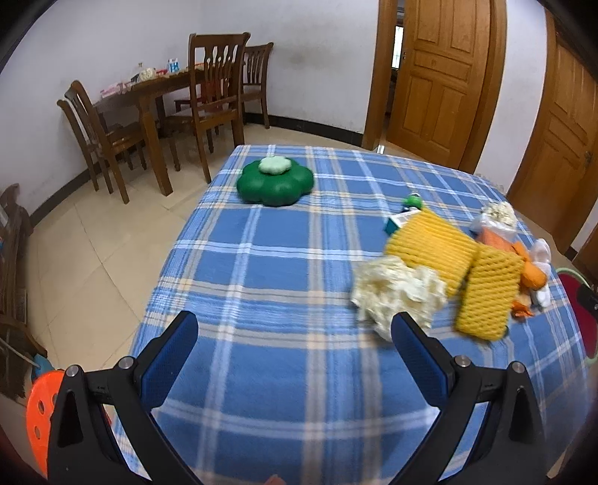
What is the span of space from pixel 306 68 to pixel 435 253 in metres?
2.071

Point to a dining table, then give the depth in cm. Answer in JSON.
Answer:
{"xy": [150, 89], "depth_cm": 78.7}

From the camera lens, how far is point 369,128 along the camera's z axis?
1674 millimetres

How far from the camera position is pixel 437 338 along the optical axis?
0.150m

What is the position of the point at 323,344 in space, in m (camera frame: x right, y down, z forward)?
(0.019, 0.070, 0.152)

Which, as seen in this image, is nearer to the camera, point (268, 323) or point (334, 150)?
point (268, 323)

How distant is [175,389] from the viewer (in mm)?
120

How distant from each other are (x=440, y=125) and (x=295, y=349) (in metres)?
2.148

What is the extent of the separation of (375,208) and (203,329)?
0.226 meters

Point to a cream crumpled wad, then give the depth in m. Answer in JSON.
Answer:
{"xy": [396, 291], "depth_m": 0.139}

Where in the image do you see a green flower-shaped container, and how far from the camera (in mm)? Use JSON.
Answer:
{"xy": [275, 182], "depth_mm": 251}

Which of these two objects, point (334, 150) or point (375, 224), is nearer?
point (375, 224)

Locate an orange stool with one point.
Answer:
(41, 407)

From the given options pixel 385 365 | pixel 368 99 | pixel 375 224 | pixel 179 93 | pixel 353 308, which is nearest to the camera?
pixel 385 365

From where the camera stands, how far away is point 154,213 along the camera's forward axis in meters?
1.147

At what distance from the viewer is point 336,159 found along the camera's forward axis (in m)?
0.359

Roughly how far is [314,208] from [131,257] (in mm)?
1060

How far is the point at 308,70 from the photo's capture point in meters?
1.556

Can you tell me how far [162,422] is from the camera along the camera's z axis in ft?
0.332

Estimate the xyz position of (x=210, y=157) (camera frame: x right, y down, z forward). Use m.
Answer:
(-0.675, -0.694, 1.618)

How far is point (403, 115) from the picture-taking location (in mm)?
1712
